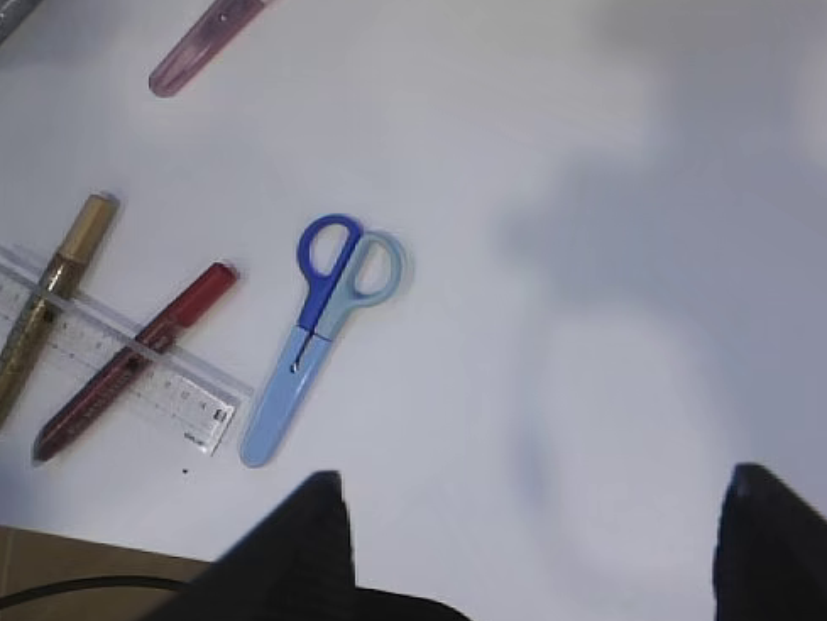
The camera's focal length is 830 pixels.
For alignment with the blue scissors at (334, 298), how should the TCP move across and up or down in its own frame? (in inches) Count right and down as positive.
[-3.4, 3.0]
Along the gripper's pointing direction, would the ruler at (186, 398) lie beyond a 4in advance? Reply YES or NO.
YES
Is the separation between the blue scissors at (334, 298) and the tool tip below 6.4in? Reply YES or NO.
NO
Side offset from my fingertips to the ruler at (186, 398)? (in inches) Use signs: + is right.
-6.2
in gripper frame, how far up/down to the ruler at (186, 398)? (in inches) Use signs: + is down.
4.9
